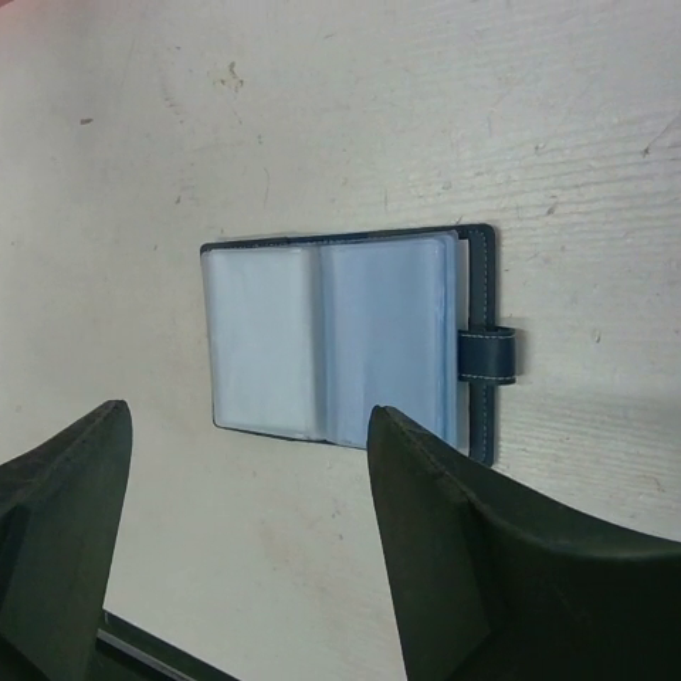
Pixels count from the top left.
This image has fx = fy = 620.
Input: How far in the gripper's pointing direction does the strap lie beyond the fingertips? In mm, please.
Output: 75 mm
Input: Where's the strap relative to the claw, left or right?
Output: right
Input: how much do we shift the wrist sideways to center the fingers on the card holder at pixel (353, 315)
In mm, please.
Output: 47 mm right
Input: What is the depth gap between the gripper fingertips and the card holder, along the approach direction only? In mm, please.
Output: 110 mm
